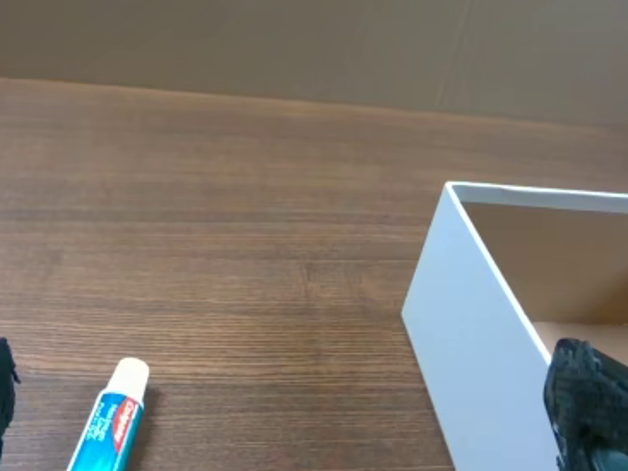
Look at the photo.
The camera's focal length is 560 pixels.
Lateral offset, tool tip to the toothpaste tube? Left by 3.1 in.
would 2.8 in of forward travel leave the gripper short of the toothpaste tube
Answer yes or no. Yes.
